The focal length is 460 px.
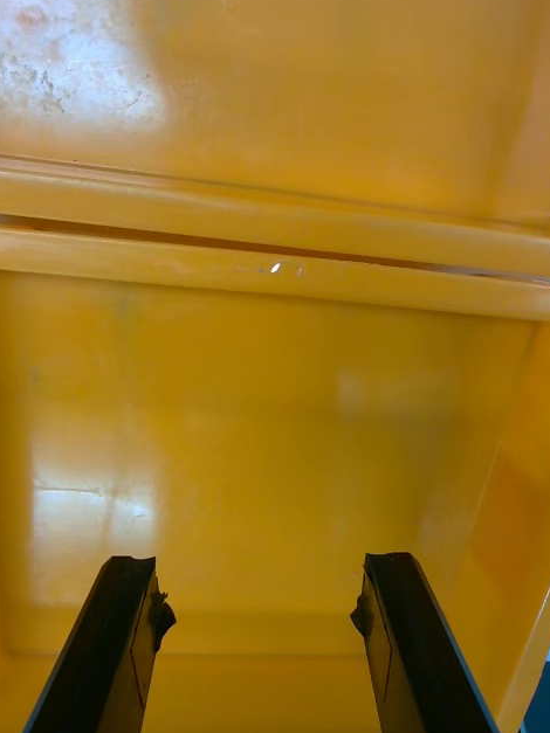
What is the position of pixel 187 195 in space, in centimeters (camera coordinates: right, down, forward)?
(-3.1, -6.0, 16.0)

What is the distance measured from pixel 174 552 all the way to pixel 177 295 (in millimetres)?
163

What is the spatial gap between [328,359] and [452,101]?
5.40 inches

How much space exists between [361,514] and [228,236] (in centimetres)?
20.2

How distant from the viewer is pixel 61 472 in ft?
0.85

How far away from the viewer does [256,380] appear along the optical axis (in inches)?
9.88

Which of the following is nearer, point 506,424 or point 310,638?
point 506,424

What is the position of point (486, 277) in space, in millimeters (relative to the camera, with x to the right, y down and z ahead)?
(82, -35, 178)

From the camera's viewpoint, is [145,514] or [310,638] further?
[310,638]

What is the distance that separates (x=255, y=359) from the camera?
0.25 metres

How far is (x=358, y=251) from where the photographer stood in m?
0.17

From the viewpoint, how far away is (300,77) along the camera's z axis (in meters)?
0.20

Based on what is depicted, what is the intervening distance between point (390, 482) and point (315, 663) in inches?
6.01

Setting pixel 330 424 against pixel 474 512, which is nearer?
pixel 330 424

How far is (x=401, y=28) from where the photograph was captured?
0.20 m

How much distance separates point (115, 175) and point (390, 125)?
13.0cm

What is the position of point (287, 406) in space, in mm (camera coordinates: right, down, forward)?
(7, 22, 258)

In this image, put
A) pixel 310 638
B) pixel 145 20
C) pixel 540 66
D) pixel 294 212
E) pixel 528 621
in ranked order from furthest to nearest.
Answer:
pixel 310 638 > pixel 528 621 > pixel 540 66 > pixel 145 20 > pixel 294 212

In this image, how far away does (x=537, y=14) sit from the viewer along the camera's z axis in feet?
0.66

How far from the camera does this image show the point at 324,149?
8.38 inches

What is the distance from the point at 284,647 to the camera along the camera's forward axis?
0.33 metres

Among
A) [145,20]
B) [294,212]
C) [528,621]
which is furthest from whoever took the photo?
[528,621]

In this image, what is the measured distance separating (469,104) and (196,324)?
0.551ft
